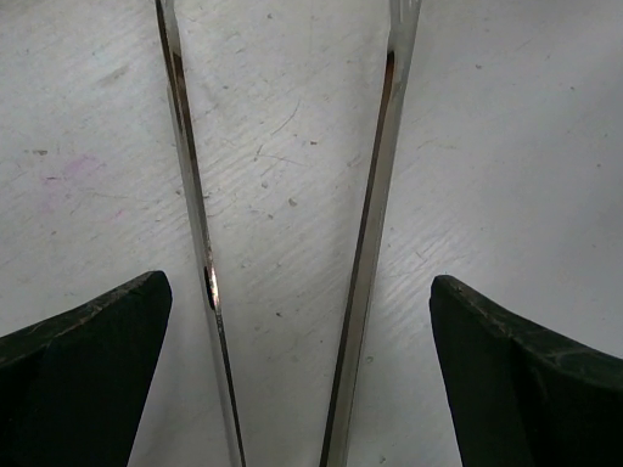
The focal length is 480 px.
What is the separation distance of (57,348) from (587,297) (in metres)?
0.19

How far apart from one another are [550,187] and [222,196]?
0.13 metres

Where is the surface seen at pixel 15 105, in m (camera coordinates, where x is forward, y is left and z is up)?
(0.167, 0.104, 0.045)

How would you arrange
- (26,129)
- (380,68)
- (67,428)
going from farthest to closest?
(380,68), (26,129), (67,428)

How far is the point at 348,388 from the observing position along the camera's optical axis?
17.9cm

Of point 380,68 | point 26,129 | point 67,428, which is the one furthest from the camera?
point 380,68

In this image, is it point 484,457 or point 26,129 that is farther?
point 26,129

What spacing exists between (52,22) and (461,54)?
0.512 ft

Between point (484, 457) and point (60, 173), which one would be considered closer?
point (484, 457)

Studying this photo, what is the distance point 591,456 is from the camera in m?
0.06

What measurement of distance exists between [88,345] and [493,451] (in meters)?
0.09

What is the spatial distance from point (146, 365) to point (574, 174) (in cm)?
18.1

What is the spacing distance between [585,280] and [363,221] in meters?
0.10

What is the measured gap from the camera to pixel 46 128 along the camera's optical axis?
6.60 inches

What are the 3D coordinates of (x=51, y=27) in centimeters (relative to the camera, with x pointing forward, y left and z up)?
(17.0, 9.3, 7.4)

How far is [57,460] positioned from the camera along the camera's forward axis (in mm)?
90

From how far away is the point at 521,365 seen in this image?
85mm

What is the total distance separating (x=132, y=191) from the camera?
0.561 ft

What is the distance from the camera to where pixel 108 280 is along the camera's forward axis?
0.17 m

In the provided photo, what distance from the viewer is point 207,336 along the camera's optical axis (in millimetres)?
172

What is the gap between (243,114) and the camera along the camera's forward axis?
7.03 inches

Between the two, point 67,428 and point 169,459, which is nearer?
point 67,428

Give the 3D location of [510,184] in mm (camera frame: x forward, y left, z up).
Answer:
(194, -81, 20)
